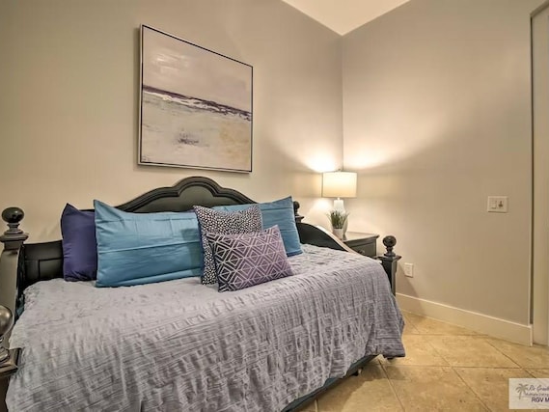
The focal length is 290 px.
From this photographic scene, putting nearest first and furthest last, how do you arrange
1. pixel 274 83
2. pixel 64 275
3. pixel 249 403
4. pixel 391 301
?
1. pixel 249 403
2. pixel 64 275
3. pixel 391 301
4. pixel 274 83

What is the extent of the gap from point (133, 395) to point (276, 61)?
8.78 ft

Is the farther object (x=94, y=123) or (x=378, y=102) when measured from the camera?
(x=378, y=102)

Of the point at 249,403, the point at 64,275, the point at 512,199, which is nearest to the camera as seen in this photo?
the point at 249,403

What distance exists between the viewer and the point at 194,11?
6.93ft

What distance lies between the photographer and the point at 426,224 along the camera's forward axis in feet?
8.65

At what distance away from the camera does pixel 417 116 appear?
269 centimetres

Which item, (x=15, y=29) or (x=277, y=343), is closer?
(x=277, y=343)

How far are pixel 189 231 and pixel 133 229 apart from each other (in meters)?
0.29

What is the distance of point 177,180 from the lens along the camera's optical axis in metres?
2.05

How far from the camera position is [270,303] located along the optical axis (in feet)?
4.01

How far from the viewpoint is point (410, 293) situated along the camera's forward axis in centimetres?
276

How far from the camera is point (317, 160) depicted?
3.05m

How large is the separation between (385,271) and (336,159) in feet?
5.38

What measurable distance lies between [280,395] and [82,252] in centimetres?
119

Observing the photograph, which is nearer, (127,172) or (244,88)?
(127,172)

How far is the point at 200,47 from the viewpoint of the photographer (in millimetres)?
2112

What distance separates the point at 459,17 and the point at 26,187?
3.34m

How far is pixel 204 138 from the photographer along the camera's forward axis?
214cm

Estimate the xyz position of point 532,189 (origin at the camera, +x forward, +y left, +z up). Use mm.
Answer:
(2089, -1846, 118)

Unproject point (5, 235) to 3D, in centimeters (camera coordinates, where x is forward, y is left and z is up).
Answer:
(134, 126, -14)

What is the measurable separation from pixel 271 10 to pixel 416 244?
253 centimetres

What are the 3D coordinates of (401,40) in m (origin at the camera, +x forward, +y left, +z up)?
(2.79, -1.22, 1.60)
